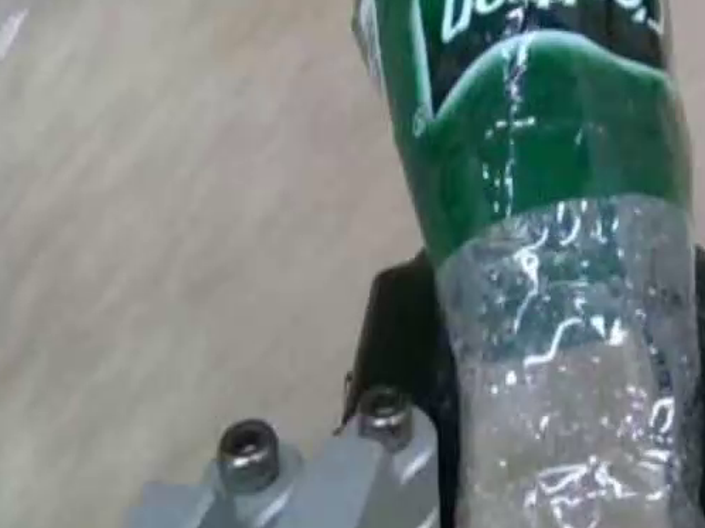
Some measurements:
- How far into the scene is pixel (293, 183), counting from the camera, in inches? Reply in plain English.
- In this image, the depth of pixel (293, 183) is roughly 9.3 in.
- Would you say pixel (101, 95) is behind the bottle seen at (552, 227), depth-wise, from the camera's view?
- yes
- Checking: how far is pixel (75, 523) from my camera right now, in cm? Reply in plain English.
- The range from the camera to pixel (75, 523) is 20.6 cm.
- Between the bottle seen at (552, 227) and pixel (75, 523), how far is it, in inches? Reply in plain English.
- The distance from pixel (75, 523) to the bottle seen at (552, 227) is 6.4 in.
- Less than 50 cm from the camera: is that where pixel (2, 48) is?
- yes
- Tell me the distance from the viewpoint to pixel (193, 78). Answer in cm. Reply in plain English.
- Measured from the camera, pixel (193, 78) is 25.8 cm away.
